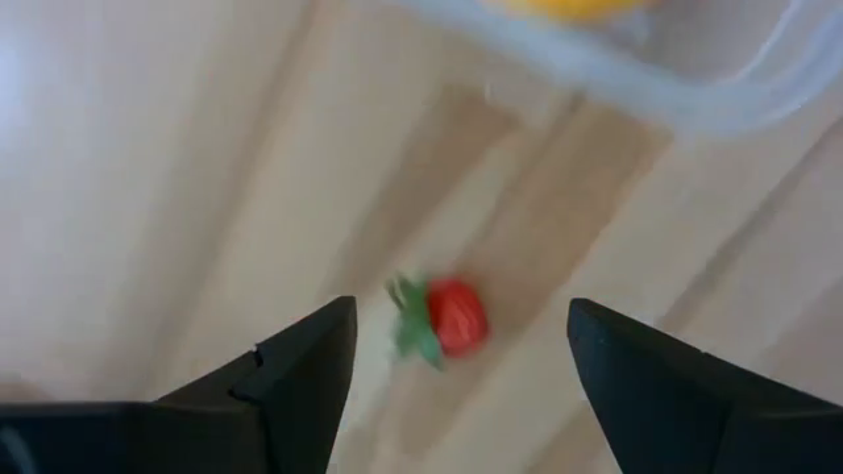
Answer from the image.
Getting the TCP in line with the tupperware @ [619, 73] takes 63 millimetres right and 61 millimetres up.
The tupperware @ [619, 73] has a depth from the camera of 160 millimetres.
